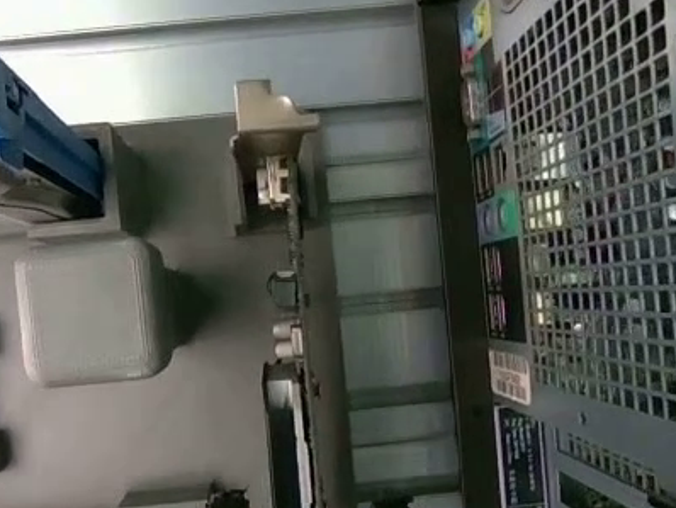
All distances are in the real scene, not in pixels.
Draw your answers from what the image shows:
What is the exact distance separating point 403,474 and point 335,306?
3.02 inches

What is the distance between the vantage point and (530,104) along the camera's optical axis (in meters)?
0.22

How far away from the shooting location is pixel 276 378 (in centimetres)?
20.2

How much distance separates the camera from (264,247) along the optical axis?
0.27m

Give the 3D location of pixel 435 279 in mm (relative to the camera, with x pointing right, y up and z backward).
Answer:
(40, -11, -284)

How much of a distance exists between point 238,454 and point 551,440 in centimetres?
12.4

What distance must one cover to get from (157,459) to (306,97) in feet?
0.53

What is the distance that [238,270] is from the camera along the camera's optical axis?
0.27m

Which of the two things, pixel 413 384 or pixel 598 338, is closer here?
pixel 598 338

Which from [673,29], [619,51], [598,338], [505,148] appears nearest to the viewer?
[673,29]

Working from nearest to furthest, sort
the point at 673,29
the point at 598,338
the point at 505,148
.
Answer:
1. the point at 673,29
2. the point at 598,338
3. the point at 505,148

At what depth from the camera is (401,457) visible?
10.97 inches

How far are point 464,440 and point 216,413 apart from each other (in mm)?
101

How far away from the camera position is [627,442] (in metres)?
0.17

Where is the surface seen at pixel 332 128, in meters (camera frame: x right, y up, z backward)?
(-0.003, 0.051, -0.284)

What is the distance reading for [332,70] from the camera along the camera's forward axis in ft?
0.93

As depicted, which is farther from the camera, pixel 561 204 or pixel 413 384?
pixel 413 384

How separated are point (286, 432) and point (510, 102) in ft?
0.43

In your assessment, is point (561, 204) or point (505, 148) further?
point (505, 148)

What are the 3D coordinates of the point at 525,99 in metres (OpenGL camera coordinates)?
(0.059, 0.048, -0.223)

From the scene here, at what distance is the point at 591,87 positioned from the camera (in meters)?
0.19

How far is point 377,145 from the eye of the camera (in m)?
0.28

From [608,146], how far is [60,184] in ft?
0.50
